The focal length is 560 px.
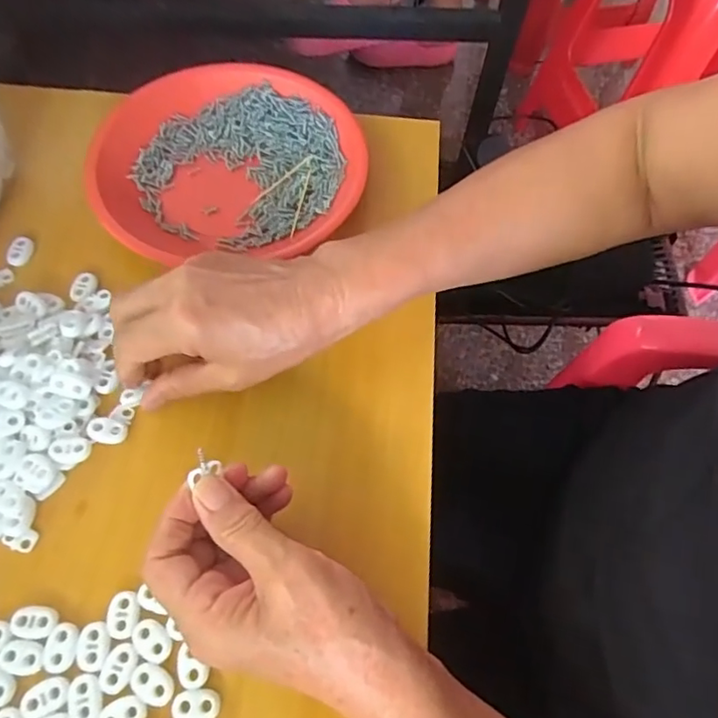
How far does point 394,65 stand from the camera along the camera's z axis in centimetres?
126.7

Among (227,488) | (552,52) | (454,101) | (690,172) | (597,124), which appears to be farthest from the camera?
(454,101)

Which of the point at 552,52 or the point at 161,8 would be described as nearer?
the point at 552,52

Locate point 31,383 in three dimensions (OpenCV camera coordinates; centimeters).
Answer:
(-19.1, 1.5, 32.9)

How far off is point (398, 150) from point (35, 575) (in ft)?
1.265

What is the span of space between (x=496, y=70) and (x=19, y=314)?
22.69 inches

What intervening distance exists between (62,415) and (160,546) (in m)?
0.120

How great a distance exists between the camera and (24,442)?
1.060 feet

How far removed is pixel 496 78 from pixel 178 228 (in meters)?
0.462

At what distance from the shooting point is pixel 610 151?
326mm

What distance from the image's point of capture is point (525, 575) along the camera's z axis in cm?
39.4

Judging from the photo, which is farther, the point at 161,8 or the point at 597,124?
the point at 161,8

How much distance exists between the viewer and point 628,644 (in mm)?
285

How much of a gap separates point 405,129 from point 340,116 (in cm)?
6.2

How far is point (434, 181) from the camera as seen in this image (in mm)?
447

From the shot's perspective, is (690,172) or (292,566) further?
(690,172)

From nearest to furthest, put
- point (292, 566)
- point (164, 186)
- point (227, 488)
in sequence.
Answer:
point (292, 566), point (227, 488), point (164, 186)

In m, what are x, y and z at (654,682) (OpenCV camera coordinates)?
(0.134, 0.147, 0.256)

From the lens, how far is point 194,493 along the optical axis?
265mm

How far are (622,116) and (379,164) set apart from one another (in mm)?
185

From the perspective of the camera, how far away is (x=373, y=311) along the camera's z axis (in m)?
0.317

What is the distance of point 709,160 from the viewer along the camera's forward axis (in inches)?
11.51

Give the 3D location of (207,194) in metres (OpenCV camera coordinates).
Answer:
(-0.113, -0.122, 0.420)
